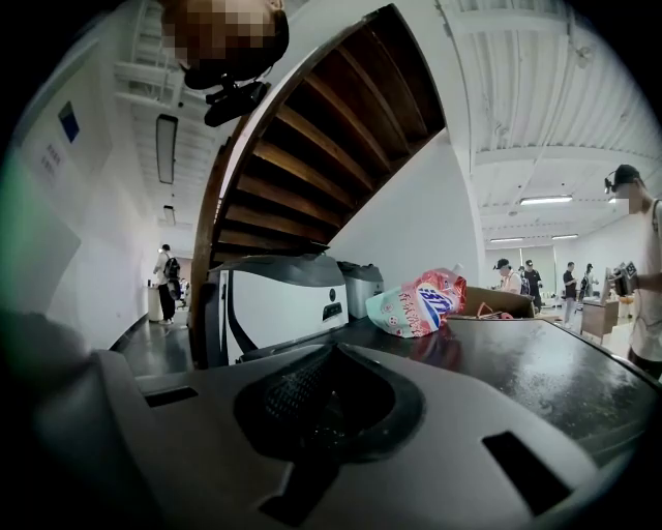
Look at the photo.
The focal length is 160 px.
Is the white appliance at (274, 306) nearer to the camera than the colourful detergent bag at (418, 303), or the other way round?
The colourful detergent bag

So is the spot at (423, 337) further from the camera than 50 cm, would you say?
No

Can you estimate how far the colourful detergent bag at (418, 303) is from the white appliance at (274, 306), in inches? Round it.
16 in

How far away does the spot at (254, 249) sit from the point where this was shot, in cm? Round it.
170 cm

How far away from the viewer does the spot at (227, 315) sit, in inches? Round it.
21 in

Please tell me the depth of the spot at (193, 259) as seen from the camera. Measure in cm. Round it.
118 cm

